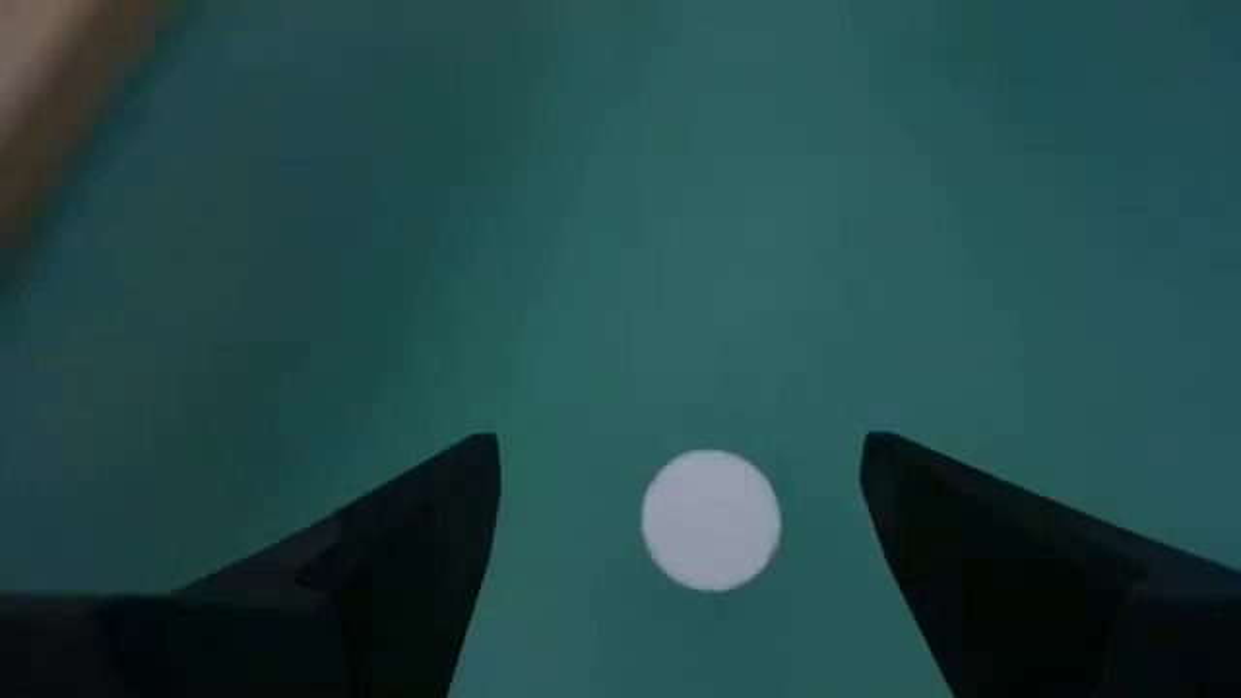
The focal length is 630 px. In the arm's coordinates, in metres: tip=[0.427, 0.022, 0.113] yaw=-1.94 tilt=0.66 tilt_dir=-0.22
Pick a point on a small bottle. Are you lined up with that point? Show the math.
Small bottle: pixel (712, 520)
Where the gripper would land, going straight down: (690, 487)
Offset right in the image: about 0.004 m
Offset up in the image: about -0.008 m
Image right, in the arm's axes = (cos(yaw), sin(yaw)) = (cos(-1.94), sin(-1.94)) = (-0.361, -0.933)
Image up, in the arm's axes = (-sin(yaw), cos(yaw)) = (0.933, -0.361)
Move = offset right * image right + offset up * image up = 0.004 * (-0.361, -0.933) + (-0.008) * (0.933, -0.361) = (-0.009, -0.001) m
Target = tip + move = (0.427, 0.022) + (-0.009, -0.001) = (0.418, 0.021) m
Length of the move = sqrt((-0.009)^2 + (-0.001)^2) = 0.009 m
Lined up (within 0.02 m)? 0.009 < 0.02, so yes
